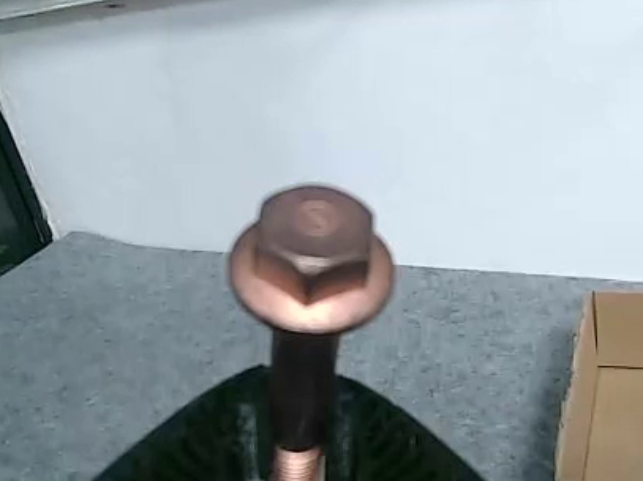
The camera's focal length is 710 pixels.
Please estimate how far the spot at x=203, y=284 lies from the copper-coloured bolt @ x=296, y=349. Answer in cm.
53.1 centimeters
Does the copper-coloured bolt @ x=296, y=349 or the spot at x=590, y=144 sit farther from the camera?
the spot at x=590, y=144
What's the range from the camera to the spot at x=59, y=100? Answer in cm.
69.2 centimeters
what is distance of the spot at x=203, y=284 to the camera
Answer in cm.
62.3 centimeters
Which is farther from the spot the photo was taken from, the spot at x=221, y=320 or the spot at x=21, y=164?
the spot at x=21, y=164
I want to know how far the spot at x=240, y=331 is from the camera. Answer in cm.
53.6 centimeters
